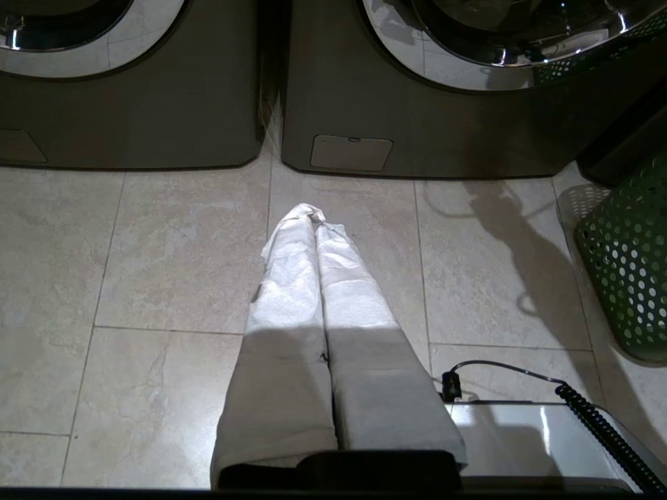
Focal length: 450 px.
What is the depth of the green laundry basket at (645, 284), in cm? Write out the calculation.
Real size ≈ 37.4 cm
Edge pixels: (645, 165), (645, 360)
Apparent size = 360 − 165 = 195 px
Depth = focal length × real size / apparent size = 450 × 37.4 / 195 = 86.3 cm
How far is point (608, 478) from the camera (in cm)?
58.1
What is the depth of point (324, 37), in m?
0.713
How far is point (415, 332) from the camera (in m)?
0.923
